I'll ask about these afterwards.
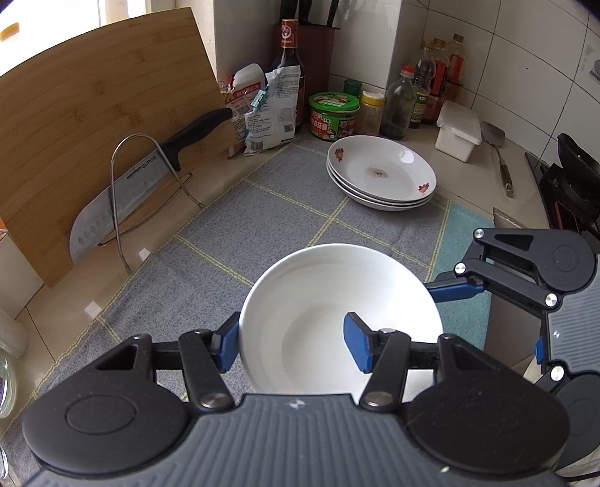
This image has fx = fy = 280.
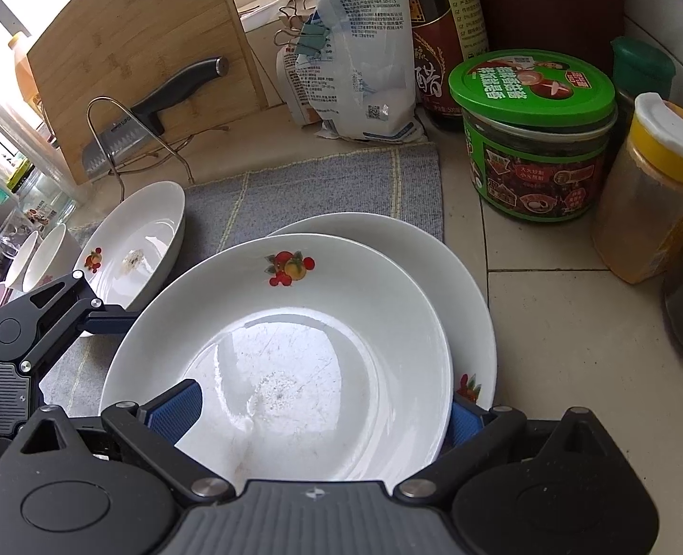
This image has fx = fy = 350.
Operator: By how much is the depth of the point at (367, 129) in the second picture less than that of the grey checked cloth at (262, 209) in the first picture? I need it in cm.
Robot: 13.0
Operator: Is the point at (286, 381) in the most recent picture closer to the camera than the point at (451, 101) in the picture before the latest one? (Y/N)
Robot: Y
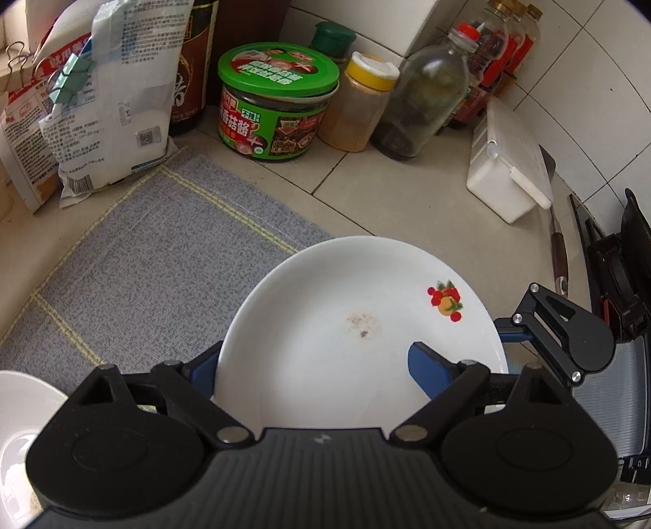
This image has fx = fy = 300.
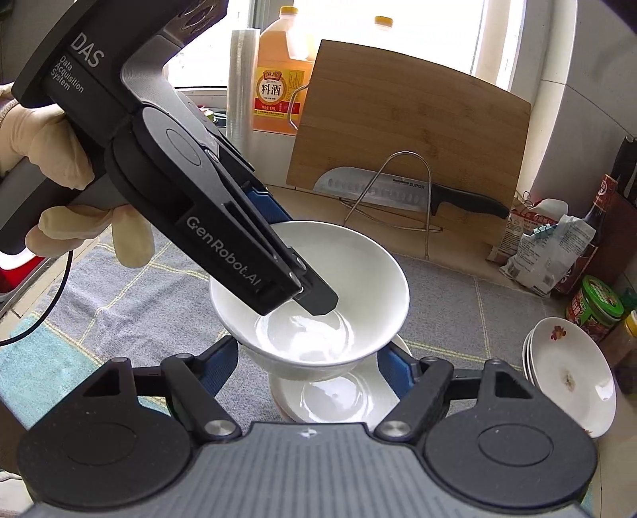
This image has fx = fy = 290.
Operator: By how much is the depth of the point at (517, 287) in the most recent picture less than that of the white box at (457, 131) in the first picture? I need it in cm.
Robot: 9.2
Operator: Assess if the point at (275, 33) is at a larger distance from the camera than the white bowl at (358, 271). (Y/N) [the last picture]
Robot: Y
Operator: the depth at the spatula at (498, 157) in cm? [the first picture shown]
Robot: 57.1
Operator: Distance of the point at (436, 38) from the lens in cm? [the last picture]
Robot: 43.0
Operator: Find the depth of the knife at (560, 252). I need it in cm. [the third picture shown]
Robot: 34.8
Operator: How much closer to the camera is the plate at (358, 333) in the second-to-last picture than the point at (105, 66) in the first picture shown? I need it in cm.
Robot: 5.1
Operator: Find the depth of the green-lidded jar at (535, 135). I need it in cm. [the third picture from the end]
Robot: 14.2
